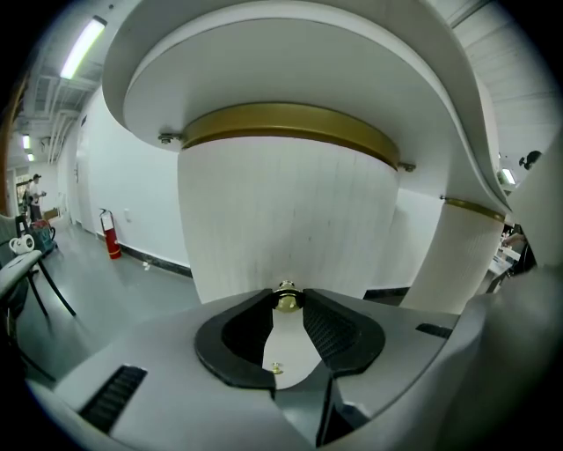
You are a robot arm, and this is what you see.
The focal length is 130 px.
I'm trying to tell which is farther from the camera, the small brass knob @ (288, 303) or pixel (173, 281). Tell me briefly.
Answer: Probably pixel (173, 281).
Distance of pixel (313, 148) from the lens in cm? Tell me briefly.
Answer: I'd estimate 7.9 cm.
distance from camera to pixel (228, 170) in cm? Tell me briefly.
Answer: Maybe 8.3 cm.
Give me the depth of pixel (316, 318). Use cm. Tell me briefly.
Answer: Roughly 7.8 cm from the viewpoint.
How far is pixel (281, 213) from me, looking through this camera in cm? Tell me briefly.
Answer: About 9.0 cm.
